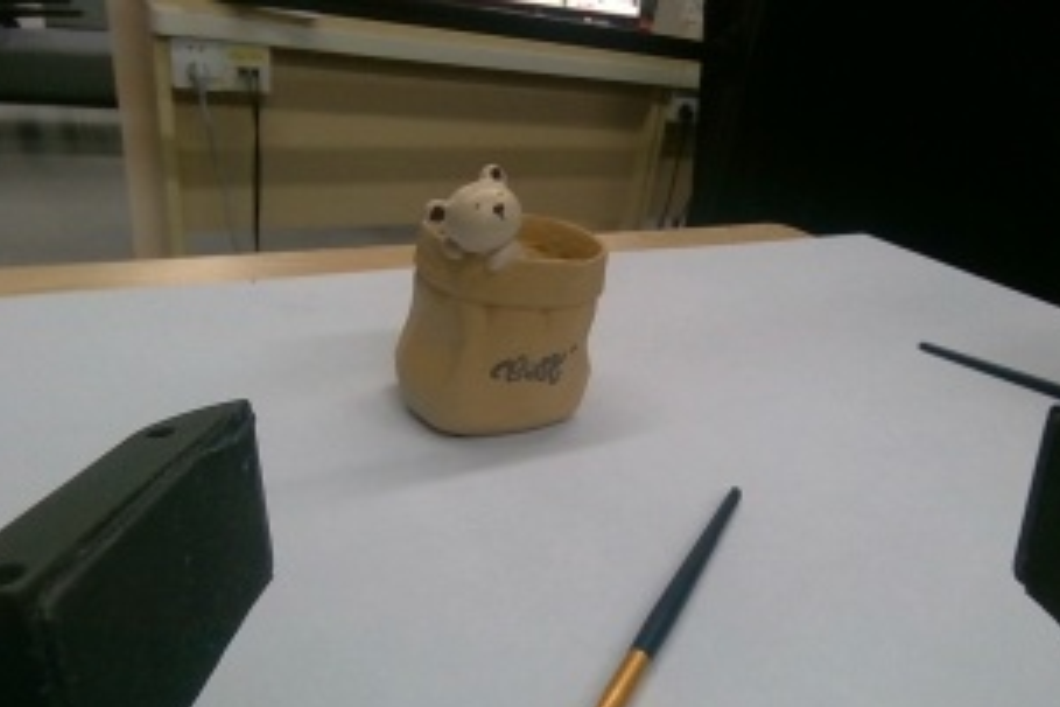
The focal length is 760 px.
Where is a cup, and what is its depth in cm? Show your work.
Position in the image: (502, 323)
Edges: (478, 436), (521, 213)
Apparent span = sqrt((521 - 478)^2 + (436 - 213)^2) = 227 px
Actual span: about 9.1 cm
Depth = focal length * actual span / apparent span = 760 * 9.1 / 227 = 30.5 cm
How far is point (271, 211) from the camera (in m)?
1.577
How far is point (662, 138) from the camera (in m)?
1.964
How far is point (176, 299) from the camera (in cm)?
38.9
